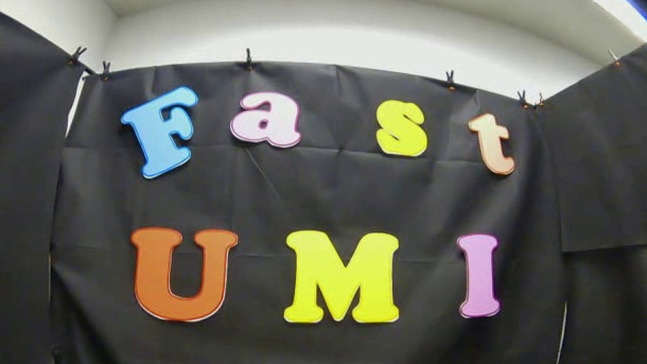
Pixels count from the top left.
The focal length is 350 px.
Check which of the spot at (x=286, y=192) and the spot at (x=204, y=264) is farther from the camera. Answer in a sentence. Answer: The spot at (x=286, y=192) is the farther one.
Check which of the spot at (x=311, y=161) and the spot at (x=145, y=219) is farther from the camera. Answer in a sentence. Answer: The spot at (x=311, y=161) is the farther one.
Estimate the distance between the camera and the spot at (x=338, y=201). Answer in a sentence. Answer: The camera is 102.4 cm from the spot at (x=338, y=201).
